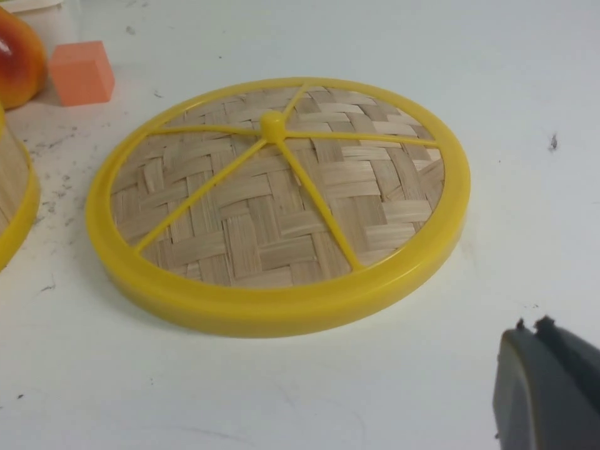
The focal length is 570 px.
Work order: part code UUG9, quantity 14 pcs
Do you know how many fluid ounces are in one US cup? One US cup is 8 US fluid ounces.
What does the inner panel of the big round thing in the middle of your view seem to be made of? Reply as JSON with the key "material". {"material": "woven bamboo"}
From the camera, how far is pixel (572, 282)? 28.2 cm
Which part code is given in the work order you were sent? Part code UUG9
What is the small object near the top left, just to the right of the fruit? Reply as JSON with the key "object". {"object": "orange block"}
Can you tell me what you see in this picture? A round woven lid with a yellow rim and spokes lies on a scuffed white surface, with an orange block, a reddish-yellow fruit and part of another yellow-rimmed item at the left.
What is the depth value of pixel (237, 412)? 24.5 cm
